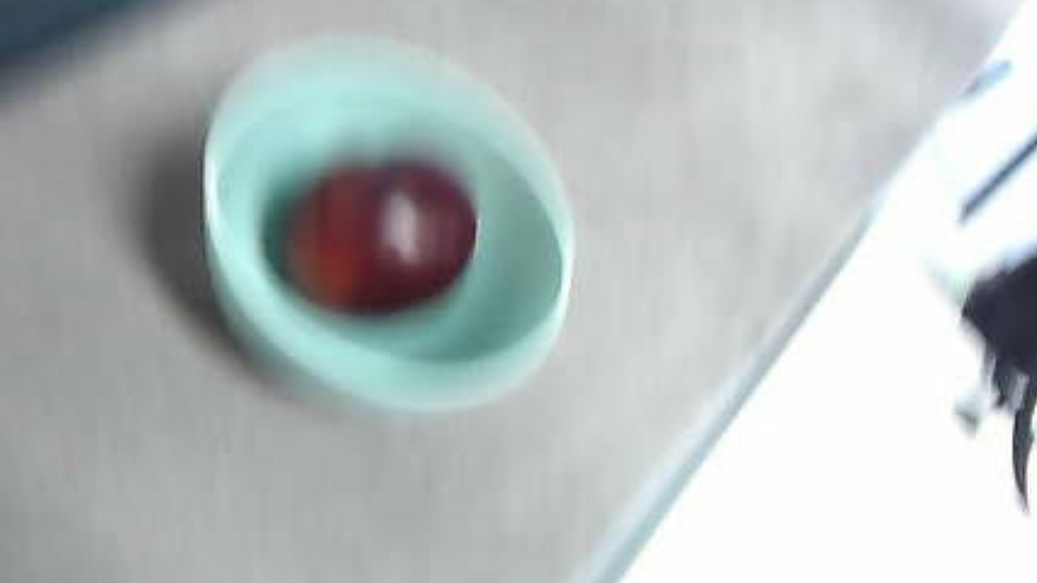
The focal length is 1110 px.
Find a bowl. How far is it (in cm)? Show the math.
Position in the image: (323, 103)
Endpoints: (206, 225), (572, 225)
Size in pixels = 572 - 206 = 366 px
Actual size ≈ 12.2 cm
Distance from the camera = focal length * actual size / size in pixels = 1110 * 12.2 / 366 = 37.0 cm
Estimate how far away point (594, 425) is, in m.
0.413
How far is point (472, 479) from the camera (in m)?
0.383
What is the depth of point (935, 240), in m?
0.537
